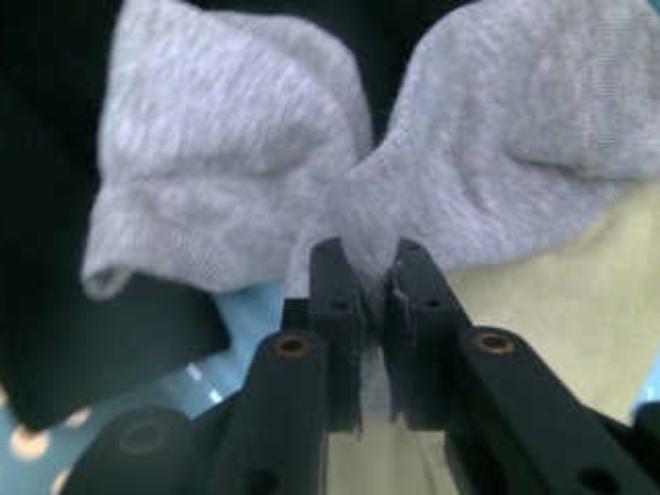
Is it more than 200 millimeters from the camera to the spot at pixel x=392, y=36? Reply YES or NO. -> NO
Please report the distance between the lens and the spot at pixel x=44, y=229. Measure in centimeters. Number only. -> 12.8
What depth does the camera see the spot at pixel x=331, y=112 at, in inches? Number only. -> 4.4
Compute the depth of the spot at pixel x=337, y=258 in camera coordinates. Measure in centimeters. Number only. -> 9.8
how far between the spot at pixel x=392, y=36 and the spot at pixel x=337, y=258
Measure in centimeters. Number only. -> 6.3
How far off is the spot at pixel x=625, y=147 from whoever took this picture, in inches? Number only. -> 4.1
